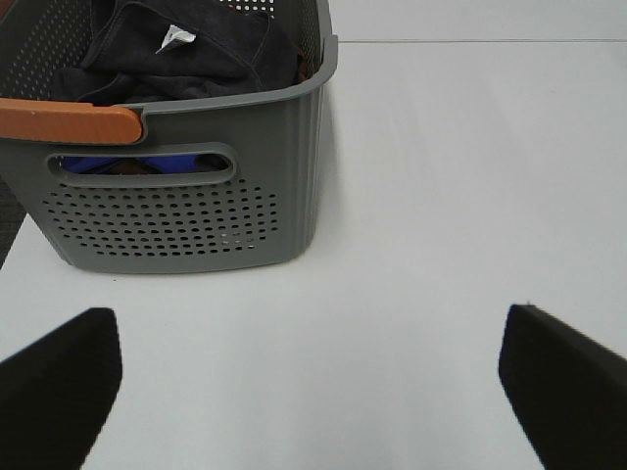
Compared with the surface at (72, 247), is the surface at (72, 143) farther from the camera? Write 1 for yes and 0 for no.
0
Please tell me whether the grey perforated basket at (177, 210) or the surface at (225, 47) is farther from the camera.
The surface at (225, 47), it's more distant.
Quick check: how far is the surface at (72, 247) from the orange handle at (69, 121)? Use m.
0.154 m or so.
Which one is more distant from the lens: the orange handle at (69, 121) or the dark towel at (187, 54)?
Farther: the dark towel
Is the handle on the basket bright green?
No, the handle on the basket is orange.
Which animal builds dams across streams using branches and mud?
Beavers build dams across streams using branches and mud.
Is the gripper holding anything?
No, the gripper doesn't appear to be holding or touching anything.
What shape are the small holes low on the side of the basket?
They are small rounded slots, arranged in rows.
